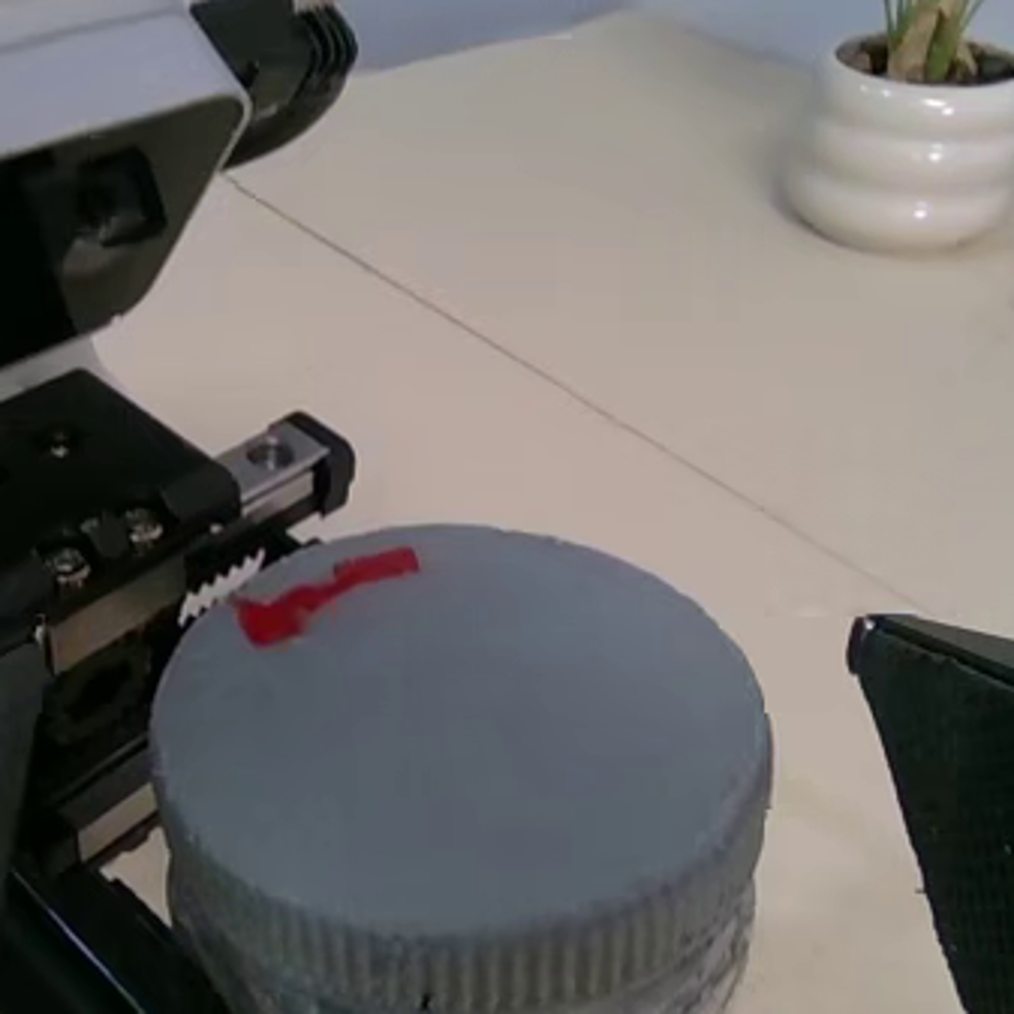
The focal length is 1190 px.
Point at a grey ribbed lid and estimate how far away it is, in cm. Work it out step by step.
Location: (452, 747)
Edge pixels: (154, 771), (768, 771)
Apparent size = 768 − 154 = 614 px
Physical size ≈ 4.6 cm
Depth = focal length × physical size ÷ apparent size = 1190 × 4.6 ÷ 614 = 8.9 cm
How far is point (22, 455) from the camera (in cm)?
13.2
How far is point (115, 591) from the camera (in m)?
0.125
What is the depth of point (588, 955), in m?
0.079
